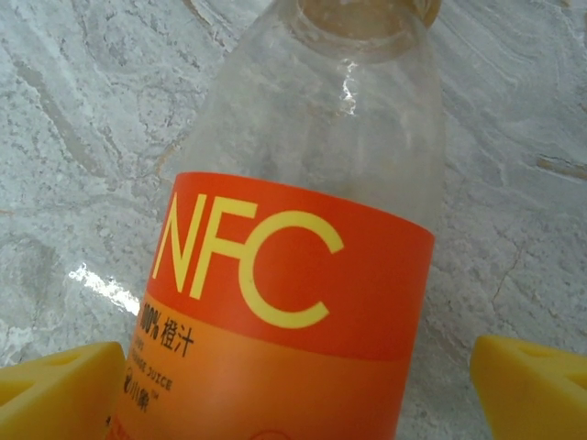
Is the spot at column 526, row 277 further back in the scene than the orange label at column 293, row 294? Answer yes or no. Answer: yes
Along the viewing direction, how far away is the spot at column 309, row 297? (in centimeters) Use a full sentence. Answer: From the viewpoint of this photo, the spot at column 309, row 297 is 6.8 cm away.
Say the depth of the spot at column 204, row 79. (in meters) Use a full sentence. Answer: The camera sees the spot at column 204, row 79 at a depth of 0.113 m.
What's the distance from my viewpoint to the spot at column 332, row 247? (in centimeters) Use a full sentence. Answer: The z-distance from the camera to the spot at column 332, row 247 is 6.9 cm.
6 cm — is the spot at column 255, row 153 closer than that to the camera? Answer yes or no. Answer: no
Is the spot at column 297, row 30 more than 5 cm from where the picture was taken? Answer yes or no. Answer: yes
